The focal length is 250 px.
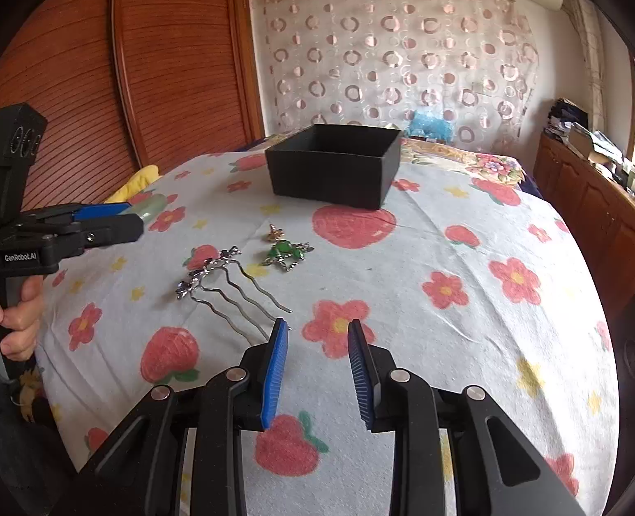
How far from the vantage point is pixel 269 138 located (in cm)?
132.4

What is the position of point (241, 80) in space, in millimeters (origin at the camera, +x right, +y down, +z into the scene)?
(-415, -981, 1099)

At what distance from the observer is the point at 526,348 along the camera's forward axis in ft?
0.39

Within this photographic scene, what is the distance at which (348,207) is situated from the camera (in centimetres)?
25.4

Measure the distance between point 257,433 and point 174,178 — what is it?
0.45 metres

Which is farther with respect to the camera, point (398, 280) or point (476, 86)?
point (476, 86)

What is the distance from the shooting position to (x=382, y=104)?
1.73m

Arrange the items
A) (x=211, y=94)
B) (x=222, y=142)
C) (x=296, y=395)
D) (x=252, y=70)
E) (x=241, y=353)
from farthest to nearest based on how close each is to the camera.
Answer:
(x=252, y=70) > (x=222, y=142) > (x=211, y=94) > (x=241, y=353) > (x=296, y=395)

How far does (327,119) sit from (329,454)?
2302 millimetres

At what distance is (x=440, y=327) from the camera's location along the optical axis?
0.14 m

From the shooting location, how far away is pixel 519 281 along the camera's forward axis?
6.30 inches

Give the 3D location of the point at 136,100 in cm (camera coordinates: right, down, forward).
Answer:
(-67.4, -59.5, 62.1)

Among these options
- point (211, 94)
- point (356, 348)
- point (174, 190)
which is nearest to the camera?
point (356, 348)

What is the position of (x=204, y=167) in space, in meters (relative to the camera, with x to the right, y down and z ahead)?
(-0.207, -0.169, 0.414)

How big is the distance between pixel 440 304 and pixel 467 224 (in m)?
0.12

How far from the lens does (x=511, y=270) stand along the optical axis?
0.17 m

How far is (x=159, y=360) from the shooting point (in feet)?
0.45

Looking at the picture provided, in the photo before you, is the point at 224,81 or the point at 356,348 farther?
the point at 224,81

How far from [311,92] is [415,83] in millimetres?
883

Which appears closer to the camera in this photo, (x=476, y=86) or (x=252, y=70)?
(x=476, y=86)

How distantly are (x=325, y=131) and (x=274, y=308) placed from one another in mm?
270

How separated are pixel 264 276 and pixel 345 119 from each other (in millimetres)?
2136

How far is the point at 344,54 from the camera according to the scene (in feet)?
5.04
